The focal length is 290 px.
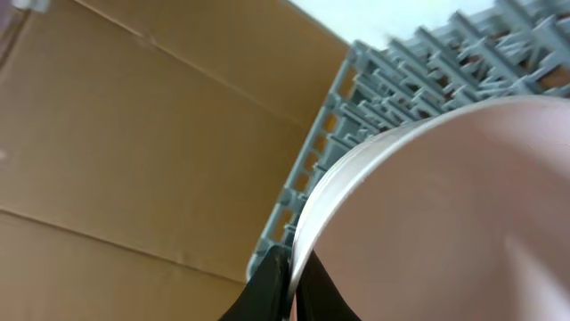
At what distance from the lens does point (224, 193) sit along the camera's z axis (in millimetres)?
612

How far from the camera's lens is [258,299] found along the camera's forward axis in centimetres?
6.2

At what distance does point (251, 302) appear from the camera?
60 mm

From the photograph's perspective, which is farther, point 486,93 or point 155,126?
point 155,126

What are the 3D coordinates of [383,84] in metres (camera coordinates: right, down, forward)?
(0.169, -0.135, 0.506)

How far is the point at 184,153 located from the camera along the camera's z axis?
0.577 m

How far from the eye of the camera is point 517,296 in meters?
0.125

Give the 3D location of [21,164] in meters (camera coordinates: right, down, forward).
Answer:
(-0.452, 0.006, 0.487)

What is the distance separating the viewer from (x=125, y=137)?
21.21 inches

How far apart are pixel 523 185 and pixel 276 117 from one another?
54.8 cm

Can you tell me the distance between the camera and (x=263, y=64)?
2.004ft

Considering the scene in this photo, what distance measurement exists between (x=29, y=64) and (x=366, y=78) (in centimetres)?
57.6

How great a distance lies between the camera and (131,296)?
0.568 m

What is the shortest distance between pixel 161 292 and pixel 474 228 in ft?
2.048

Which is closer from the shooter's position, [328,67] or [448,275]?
[448,275]

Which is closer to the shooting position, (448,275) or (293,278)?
(293,278)

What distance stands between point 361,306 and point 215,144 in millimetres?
514

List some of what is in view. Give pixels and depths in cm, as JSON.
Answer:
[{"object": "cardboard wall", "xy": [134, 134], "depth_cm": 54.3}]
